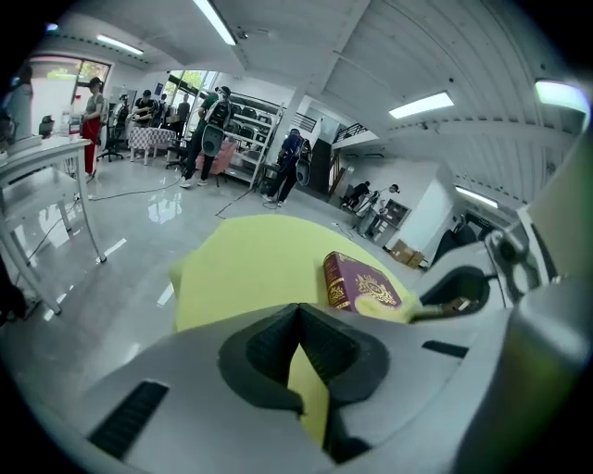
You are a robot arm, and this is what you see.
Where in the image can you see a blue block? no blue block in this image
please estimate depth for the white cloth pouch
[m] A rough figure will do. no white cloth pouch in view
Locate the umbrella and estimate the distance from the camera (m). no umbrella in this image
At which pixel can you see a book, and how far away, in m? (x=360, y=283), 0.2 metres
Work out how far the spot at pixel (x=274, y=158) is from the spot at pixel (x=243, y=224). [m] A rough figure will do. 3.2
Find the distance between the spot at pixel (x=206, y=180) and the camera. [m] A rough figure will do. 2.1
